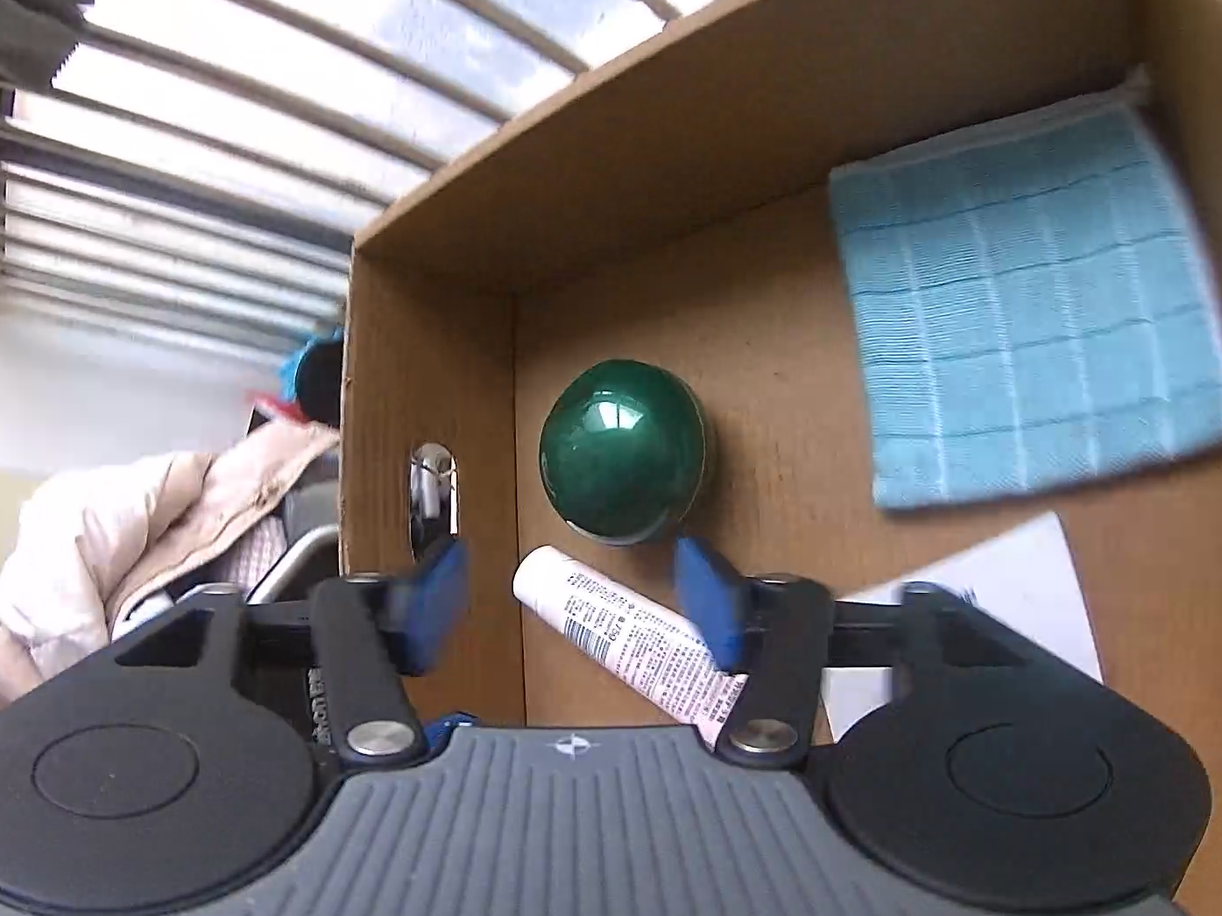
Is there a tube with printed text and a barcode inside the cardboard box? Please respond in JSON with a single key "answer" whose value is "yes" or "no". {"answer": "yes"}
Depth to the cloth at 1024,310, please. Depth: 181 millimetres.
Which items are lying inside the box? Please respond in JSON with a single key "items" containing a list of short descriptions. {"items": ["shiny green ball-like object", "light-coloured tube with printed text", "folded blue checked cloth", "white paper-like item"]}
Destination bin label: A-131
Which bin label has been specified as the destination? Bin A-131
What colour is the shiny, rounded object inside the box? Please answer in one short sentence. The shiny, rounded object is dark green.
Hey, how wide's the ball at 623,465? Somewhere near 68 millimetres.
